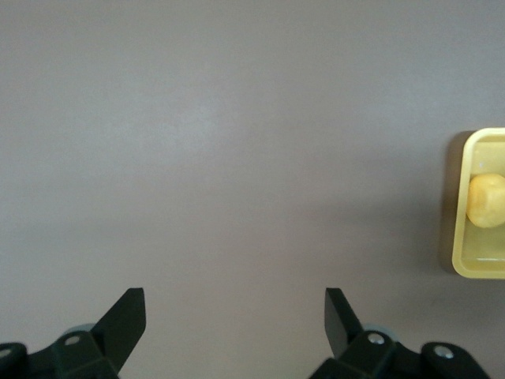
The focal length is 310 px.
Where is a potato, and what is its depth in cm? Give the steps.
Pixel: (486, 200)
Edge pixels: (485, 174), (485, 227)
Apparent size = 227 - 174 = 53 px
Actual size ≈ 9.2 cm
Distance from the camera = focal length × actual size / apparent size = 310 × 9.2 / 53 = 53.8 cm
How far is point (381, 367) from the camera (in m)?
0.091
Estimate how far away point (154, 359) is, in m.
0.665
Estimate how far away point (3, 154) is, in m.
0.620
